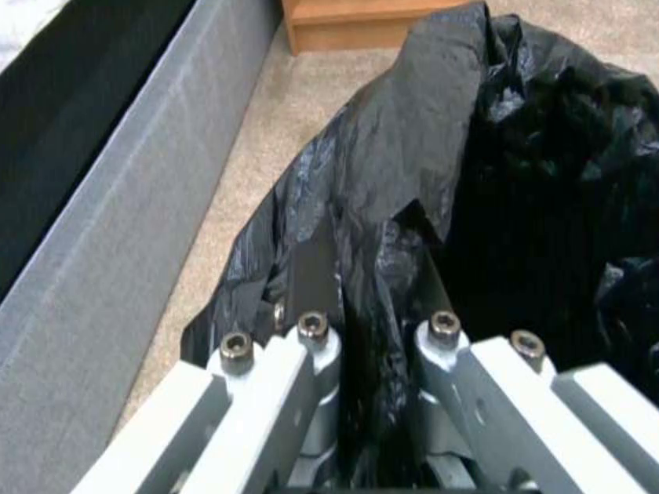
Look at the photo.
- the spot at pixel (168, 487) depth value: 2.7 inches
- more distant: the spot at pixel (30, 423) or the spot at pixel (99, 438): the spot at pixel (99, 438)
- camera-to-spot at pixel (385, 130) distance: 5.0 inches
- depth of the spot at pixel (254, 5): 31.0 inches
